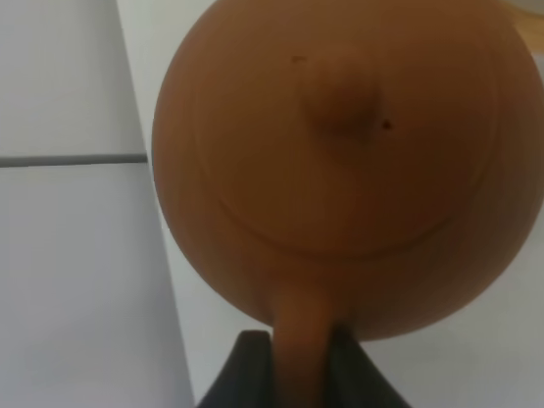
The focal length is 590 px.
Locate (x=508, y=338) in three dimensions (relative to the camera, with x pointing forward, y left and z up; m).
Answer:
(0.181, -0.071, -0.040)

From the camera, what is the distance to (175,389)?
0.29 meters

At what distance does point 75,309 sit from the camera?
28.5 centimetres

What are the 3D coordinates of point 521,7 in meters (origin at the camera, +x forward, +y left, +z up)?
(0.161, -0.067, 0.053)

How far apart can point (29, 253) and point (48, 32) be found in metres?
0.10

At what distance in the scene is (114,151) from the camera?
286 mm

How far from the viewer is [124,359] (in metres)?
0.29

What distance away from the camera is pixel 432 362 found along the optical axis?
19.8 cm

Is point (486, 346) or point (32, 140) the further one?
point (32, 140)

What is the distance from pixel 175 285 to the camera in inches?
10.78

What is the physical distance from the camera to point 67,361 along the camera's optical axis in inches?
11.09

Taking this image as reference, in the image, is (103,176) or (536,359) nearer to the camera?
(536,359)

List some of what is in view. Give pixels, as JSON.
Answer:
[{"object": "teapot", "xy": [354, 147]}]

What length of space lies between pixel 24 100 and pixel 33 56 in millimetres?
22

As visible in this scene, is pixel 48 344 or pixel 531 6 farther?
pixel 48 344

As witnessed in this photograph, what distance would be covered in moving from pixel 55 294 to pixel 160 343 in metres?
0.05

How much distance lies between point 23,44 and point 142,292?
132mm

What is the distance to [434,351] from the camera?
0.20 metres
